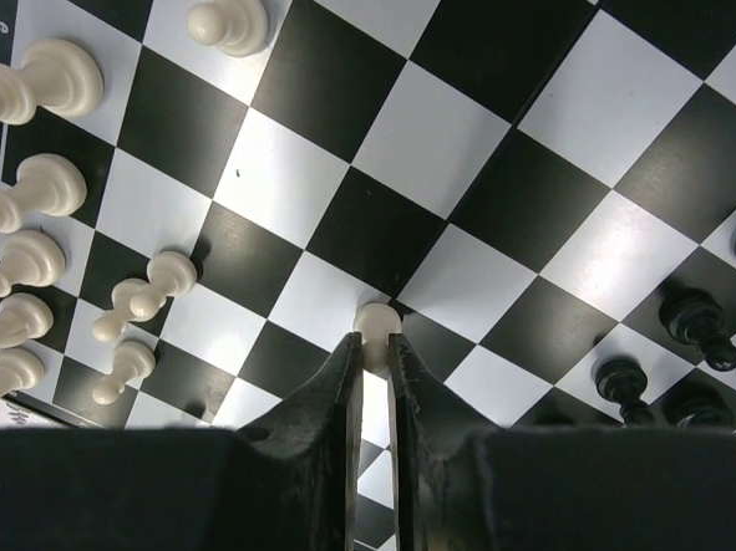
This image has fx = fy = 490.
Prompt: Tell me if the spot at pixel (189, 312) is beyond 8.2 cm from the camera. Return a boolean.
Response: True

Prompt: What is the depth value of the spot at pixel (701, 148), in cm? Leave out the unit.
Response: 12.3

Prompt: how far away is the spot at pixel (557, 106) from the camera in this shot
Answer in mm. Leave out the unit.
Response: 123

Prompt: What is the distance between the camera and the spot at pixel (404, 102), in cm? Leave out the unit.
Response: 12.8

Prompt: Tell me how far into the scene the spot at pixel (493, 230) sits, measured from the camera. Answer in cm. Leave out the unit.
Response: 14.2

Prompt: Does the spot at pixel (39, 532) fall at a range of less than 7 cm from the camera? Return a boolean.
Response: True

